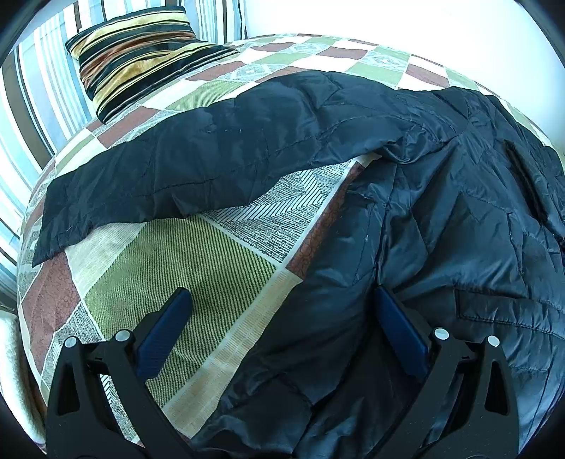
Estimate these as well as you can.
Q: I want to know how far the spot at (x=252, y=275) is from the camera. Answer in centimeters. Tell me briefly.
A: Maybe 11.6 cm.
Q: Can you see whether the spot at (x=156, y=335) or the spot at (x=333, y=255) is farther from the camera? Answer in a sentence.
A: It's the spot at (x=333, y=255).
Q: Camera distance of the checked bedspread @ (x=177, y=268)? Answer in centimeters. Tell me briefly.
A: Estimated at 12.0 cm.
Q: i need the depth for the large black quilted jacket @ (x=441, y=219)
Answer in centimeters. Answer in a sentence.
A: Its depth is about 10.9 cm.
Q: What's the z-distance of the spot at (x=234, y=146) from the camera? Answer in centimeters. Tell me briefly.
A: Estimated at 14.9 cm.
